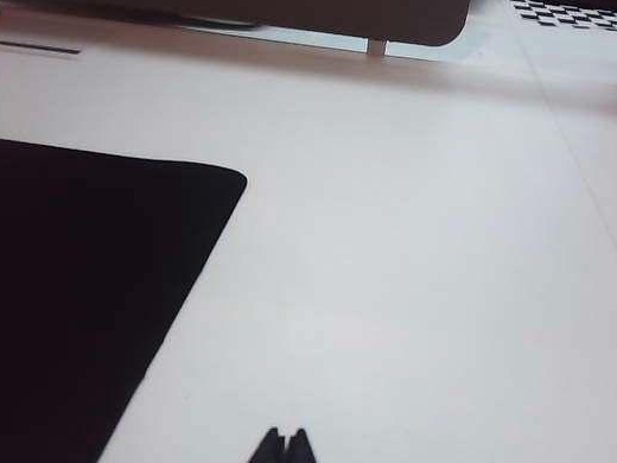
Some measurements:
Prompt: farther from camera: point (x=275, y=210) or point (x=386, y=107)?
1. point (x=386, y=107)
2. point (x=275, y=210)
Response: 1

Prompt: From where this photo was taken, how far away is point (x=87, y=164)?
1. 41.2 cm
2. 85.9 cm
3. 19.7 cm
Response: 1

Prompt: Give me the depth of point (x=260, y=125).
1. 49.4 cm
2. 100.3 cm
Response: 1

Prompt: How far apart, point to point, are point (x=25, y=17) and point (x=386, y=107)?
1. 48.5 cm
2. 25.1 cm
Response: 1

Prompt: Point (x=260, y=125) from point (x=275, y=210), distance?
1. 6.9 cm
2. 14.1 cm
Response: 2

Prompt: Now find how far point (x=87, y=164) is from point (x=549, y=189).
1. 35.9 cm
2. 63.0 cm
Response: 1

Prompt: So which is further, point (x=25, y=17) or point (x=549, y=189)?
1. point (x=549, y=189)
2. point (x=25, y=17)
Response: 2

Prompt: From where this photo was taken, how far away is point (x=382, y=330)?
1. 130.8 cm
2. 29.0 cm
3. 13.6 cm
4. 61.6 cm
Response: 2

